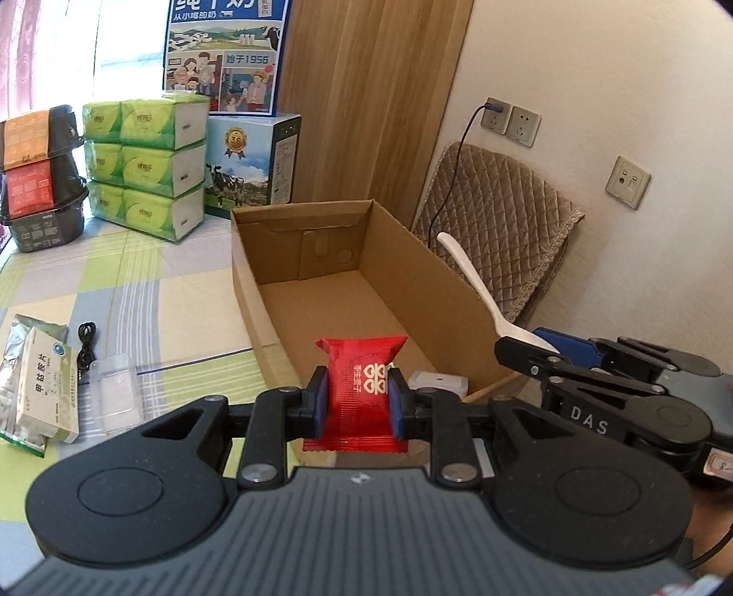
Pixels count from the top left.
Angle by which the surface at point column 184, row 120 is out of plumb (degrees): 0
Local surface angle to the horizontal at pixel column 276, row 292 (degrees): 2
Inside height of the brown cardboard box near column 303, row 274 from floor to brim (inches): 5
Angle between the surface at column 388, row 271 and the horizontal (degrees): 89
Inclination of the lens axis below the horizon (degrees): 38
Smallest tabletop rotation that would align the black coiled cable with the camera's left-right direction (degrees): 58
